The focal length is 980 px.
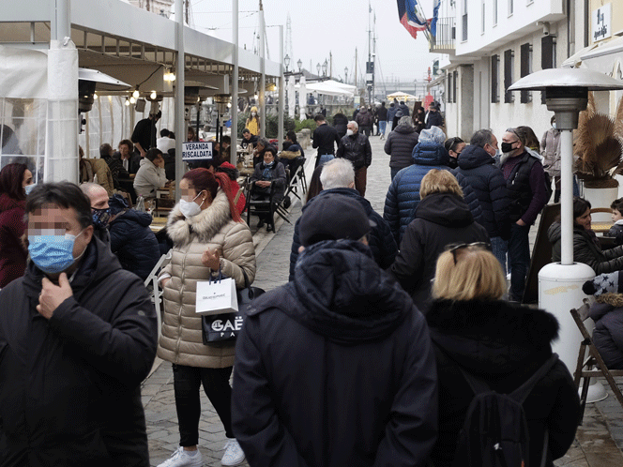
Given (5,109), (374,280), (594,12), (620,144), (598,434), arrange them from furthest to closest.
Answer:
1. (594,12)
2. (620,144)
3. (5,109)
4. (598,434)
5. (374,280)

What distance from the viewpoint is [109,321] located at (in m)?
3.35

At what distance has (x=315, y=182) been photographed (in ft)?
32.2

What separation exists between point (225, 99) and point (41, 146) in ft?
66.0

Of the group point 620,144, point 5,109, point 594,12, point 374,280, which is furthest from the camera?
point 594,12

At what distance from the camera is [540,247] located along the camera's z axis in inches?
363

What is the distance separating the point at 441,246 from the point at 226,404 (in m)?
1.72

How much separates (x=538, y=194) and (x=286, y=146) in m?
12.6

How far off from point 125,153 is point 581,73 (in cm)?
1236

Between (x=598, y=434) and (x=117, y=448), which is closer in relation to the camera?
(x=117, y=448)

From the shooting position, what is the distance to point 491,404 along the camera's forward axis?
10.2ft

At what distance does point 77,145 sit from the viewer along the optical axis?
30.3 ft

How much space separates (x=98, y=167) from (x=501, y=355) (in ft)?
39.8

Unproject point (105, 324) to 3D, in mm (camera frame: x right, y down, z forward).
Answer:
(-671, 298, 3232)

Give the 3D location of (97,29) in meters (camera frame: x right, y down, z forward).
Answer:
(-2.35, -2.24, 10.78)

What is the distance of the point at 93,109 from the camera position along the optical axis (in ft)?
72.7

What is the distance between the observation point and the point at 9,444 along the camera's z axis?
11.0ft

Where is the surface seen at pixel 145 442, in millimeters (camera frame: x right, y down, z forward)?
(-588, 742, 3528)

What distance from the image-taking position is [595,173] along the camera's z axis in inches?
577

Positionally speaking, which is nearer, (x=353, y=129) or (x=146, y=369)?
(x=146, y=369)

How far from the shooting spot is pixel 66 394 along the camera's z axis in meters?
3.28

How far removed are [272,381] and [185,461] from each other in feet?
10.7

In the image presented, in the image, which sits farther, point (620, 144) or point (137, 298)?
point (620, 144)
